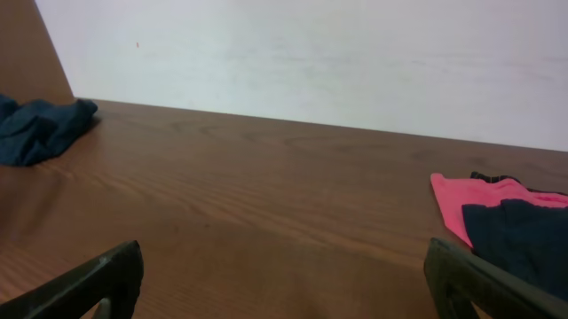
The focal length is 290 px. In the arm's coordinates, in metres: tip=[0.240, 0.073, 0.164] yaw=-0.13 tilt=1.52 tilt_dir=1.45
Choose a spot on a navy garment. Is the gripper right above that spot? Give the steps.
Navy garment: pixel (517, 230)
Spot straight below the gripper: below the picture
Offset right in the picture ≈ 0.249 m
Offset up in the picture ≈ 0.179 m
Picture right, in the arm's axes = (cos(yaw), sin(yaw)) = (cos(-0.13), sin(-0.13)) = (0.992, -0.130)
Picture up, in the arm's axes = (-sin(yaw), cos(yaw)) = (0.130, 0.992)
Move = offset right × picture right + offset up × picture up = 0.249 × (0.992, -0.130) + 0.179 × (0.130, 0.992) = (0.270, 0.145) m
Target = tip + move = (0.240, 0.073) + (0.270, 0.145) = (0.510, 0.218) m
Length of the move = √(0.270² + 0.145²) = 0.306 m
Lined up (within 0.02 m)? 0.306 ≥ 0.02, so no
